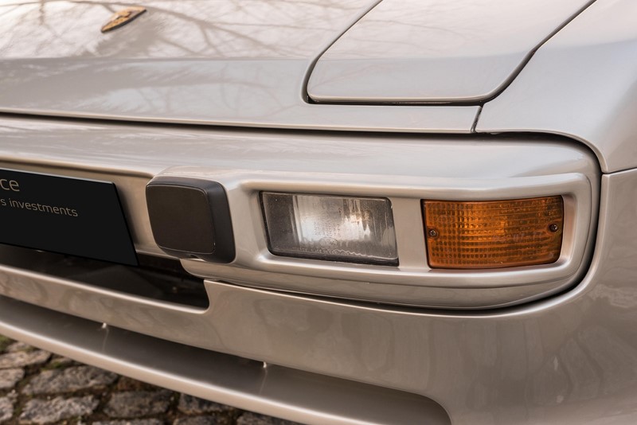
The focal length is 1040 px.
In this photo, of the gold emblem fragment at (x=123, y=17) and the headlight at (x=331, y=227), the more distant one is the gold emblem fragment.
